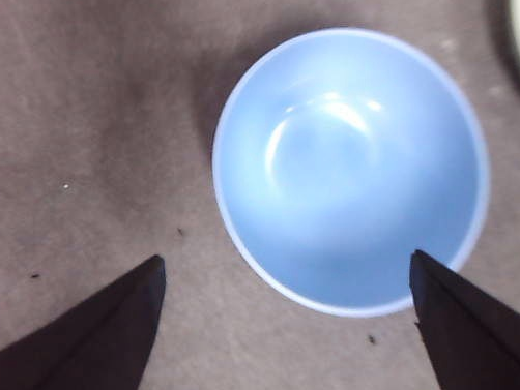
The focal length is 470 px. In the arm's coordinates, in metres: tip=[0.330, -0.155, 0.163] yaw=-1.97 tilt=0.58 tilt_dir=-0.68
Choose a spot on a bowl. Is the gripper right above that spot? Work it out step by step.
Bowl: pixel (351, 169)
Going straight down, the gripper lands at: (256, 258)
Offset right in the picture ≈ 0.060 m
Offset up in the picture ≈ 0.049 m
Picture right, in the arm's axes = (cos(yaw), sin(yaw)) = (cos(-1.97), sin(-1.97)) = (-0.389, -0.921)
Picture up, in the arm's axes = (-sin(yaw), cos(yaw)) = (0.921, -0.389)
Move = offset right * picture right + offset up * picture up = 0.060 * (-0.389, -0.921) + 0.049 * (0.921, -0.389) = (0.022, -0.074) m
New position = tip + move = (0.330, -0.155) + (0.022, -0.074) = (0.352, -0.229) m
Length of the move = sqrt(0.022^2 + (-0.074)^2) = 0.077 m
Lined up (within 0.02 m)? 0.077 >= 0.02, so no
